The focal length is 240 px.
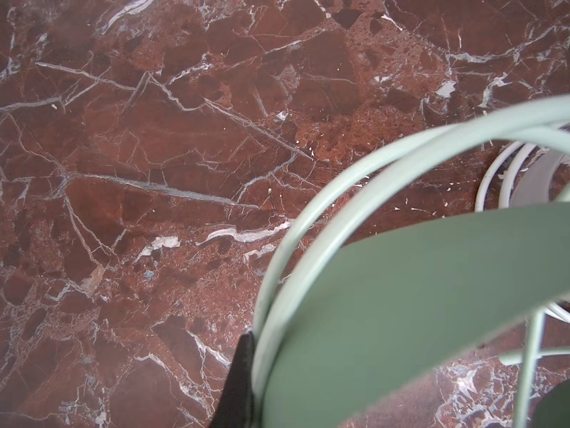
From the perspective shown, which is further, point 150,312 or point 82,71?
point 82,71

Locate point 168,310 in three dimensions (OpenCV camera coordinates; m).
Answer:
(-0.126, 0.097, 0.247)

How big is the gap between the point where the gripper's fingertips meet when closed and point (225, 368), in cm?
18.6

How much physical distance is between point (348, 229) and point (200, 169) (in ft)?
0.764

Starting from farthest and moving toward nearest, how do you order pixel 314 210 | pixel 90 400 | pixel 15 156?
pixel 15 156, pixel 90 400, pixel 314 210

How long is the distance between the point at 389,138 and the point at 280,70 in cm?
13.9

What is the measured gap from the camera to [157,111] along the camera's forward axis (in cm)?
26.7

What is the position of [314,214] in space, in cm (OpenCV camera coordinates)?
(1.0, 0.0, 8.4)

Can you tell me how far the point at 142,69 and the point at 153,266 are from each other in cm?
21.9

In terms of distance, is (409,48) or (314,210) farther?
(409,48)

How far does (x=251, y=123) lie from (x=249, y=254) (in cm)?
13.6

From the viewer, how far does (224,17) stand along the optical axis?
27.7 cm

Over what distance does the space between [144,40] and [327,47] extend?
0.219 metres

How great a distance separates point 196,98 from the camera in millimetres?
269

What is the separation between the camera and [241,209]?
25.7 cm

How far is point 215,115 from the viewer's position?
0.267 m

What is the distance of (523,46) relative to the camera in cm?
27.4

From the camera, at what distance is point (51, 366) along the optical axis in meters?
0.241

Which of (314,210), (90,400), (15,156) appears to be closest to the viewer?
(314,210)

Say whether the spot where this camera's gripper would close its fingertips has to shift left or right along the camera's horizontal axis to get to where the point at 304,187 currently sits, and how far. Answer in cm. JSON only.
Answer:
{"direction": "right", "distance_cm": 3.0}

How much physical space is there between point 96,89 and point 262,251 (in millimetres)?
272

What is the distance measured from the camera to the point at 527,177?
0.249 meters

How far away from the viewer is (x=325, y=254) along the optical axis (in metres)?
0.063

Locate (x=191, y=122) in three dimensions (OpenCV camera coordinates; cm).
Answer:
(-10.9, -9.9, 26.6)

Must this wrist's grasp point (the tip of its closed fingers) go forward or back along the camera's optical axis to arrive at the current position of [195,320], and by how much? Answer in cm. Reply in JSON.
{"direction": "forward", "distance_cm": 15.3}

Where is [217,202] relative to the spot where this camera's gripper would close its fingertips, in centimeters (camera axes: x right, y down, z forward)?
(-6.5, -6.3, 16.4)

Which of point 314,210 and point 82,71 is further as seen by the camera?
point 82,71
